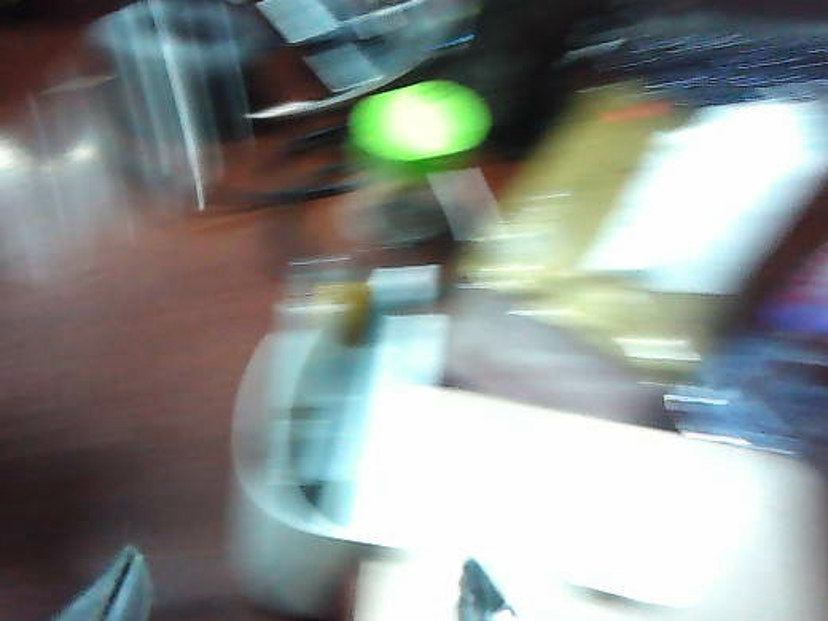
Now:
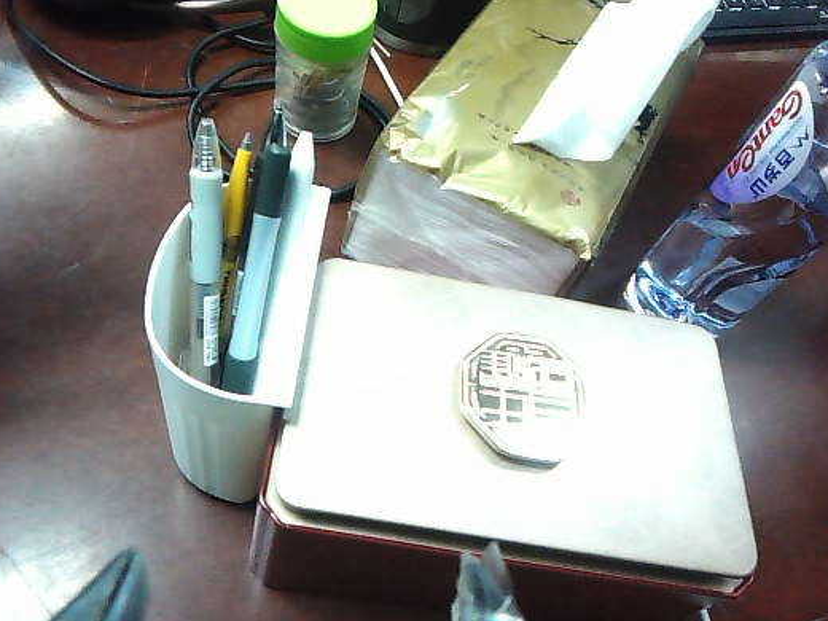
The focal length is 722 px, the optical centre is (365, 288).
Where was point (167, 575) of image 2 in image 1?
out of view
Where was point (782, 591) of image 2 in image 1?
out of view
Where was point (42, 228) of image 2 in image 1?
[125, 334]
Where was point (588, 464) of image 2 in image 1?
[689, 606]
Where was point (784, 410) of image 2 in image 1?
out of view
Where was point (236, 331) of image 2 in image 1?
[337, 459]
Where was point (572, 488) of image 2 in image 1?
out of view
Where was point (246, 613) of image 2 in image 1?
out of view
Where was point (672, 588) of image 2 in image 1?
out of view
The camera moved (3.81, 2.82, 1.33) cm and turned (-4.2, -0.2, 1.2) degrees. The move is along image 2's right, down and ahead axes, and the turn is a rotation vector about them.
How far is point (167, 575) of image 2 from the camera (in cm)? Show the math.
In image 1: out of view, so can't triangulate
Depth ≈ 27.9 cm
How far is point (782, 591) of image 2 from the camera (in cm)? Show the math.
In image 1: out of view, so can't triangulate
Depth ≈ 31.6 cm
